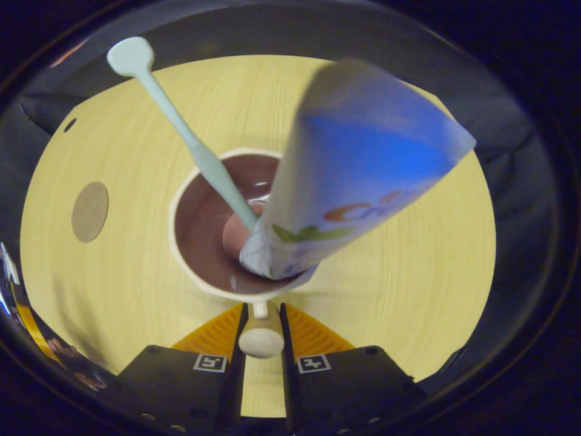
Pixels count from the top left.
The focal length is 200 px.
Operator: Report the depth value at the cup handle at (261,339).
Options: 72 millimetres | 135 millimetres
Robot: 72 millimetres
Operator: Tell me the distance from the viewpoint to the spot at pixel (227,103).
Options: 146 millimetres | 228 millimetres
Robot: 228 millimetres
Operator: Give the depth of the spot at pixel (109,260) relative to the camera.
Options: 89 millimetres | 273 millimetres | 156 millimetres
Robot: 156 millimetres
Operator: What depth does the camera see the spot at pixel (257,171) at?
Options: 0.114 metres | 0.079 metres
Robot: 0.114 metres
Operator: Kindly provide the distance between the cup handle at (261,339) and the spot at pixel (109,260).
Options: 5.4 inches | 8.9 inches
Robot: 8.9 inches
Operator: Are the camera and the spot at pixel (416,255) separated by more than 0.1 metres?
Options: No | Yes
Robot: Yes
